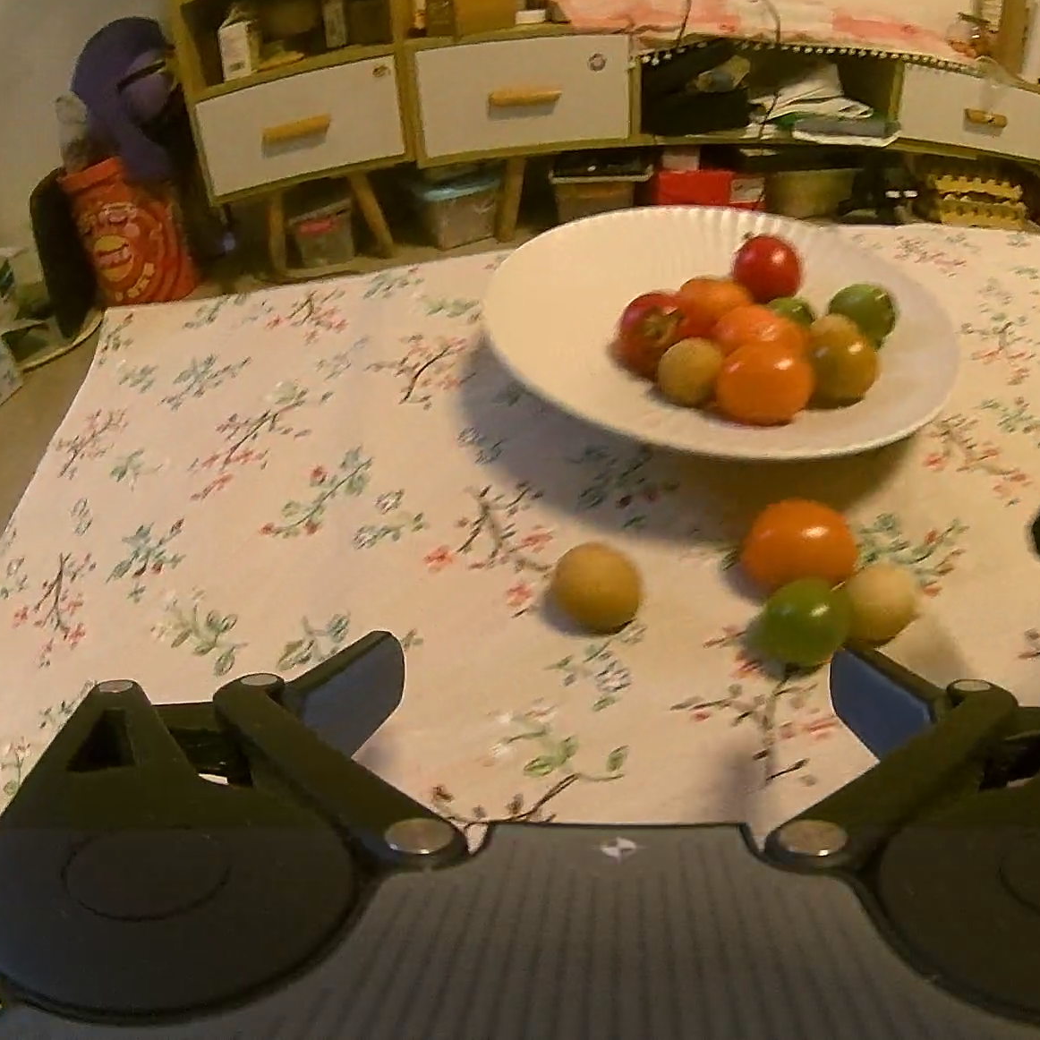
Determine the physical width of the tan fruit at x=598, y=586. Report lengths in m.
roughly 0.030 m

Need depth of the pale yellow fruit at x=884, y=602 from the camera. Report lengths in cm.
roughly 19.6 cm

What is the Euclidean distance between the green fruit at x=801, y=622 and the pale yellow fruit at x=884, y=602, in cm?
roughly 3.0 cm

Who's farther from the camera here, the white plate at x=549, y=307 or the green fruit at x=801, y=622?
the white plate

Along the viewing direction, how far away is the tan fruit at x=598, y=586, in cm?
roughly 20.2 cm

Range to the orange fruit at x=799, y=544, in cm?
roughly 20.7 cm

